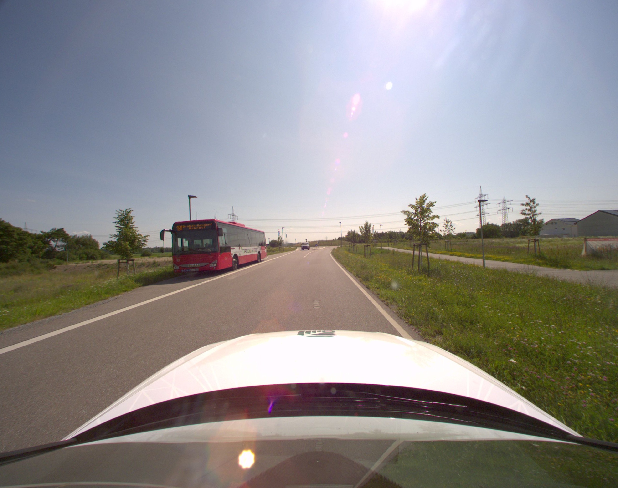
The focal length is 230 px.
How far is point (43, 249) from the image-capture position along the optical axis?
6232cm

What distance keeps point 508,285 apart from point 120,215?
1864 cm

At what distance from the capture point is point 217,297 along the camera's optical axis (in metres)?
6.76

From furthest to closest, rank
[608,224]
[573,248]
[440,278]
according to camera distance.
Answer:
[608,224]
[573,248]
[440,278]

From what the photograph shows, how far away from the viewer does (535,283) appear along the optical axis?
8470 mm

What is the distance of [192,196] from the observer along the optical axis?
15793mm

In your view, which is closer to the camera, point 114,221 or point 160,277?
point 160,277

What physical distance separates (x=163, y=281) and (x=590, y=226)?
364 feet

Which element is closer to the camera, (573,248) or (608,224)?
(573,248)

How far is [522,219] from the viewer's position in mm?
20850

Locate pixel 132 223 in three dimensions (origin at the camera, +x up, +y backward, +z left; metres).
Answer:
(1.08, -13.20, 10.32)

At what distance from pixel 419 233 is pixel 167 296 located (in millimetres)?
11190

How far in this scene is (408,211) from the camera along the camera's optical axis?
12.4 m

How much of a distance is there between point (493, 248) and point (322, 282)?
3185cm

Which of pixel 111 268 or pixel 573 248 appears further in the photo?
pixel 111 268

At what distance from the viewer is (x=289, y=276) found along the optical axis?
10.9 meters

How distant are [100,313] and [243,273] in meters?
7.11

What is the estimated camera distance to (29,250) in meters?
59.4

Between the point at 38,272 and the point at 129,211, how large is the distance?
156ft

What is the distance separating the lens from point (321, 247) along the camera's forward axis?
69212 millimetres

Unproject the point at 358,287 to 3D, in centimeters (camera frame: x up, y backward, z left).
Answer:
(-149, -781, -152)

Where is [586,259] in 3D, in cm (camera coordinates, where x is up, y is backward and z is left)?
(-131, -1814, -2143)

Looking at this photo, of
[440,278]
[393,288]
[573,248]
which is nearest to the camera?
[393,288]
